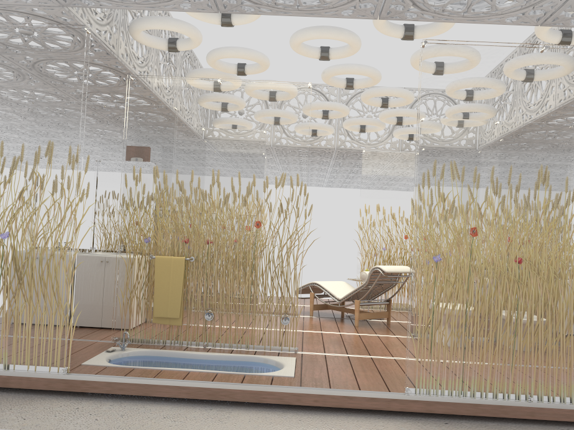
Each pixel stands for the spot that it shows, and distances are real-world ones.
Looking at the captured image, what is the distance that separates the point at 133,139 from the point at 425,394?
352cm

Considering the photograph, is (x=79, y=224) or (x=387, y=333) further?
(x=387, y=333)

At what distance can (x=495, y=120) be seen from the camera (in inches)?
158

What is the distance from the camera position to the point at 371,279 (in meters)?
7.02

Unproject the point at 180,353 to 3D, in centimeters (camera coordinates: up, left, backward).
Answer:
(-127, 97, -501)

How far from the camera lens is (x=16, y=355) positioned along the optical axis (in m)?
4.07

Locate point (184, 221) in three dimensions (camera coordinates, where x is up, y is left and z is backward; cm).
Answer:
(-6, 99, -532)

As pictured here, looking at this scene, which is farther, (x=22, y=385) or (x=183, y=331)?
(x=183, y=331)

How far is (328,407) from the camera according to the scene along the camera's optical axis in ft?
13.6

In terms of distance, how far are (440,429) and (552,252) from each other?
1497 mm

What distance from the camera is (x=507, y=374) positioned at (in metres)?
3.93

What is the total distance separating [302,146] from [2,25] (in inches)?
105

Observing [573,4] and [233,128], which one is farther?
[233,128]

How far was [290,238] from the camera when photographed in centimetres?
528

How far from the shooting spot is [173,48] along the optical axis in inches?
227

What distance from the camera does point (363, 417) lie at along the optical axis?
3921 mm

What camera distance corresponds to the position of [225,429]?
356 cm

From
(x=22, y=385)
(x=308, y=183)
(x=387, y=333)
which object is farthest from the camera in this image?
(x=308, y=183)

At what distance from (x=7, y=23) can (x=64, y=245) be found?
5.65 ft

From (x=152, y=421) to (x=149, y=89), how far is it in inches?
125

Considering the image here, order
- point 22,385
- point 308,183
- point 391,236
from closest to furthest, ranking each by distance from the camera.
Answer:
point 22,385 < point 391,236 < point 308,183

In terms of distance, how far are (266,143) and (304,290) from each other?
343cm

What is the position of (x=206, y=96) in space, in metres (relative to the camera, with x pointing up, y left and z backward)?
(1.15, 0.78, -5.37)
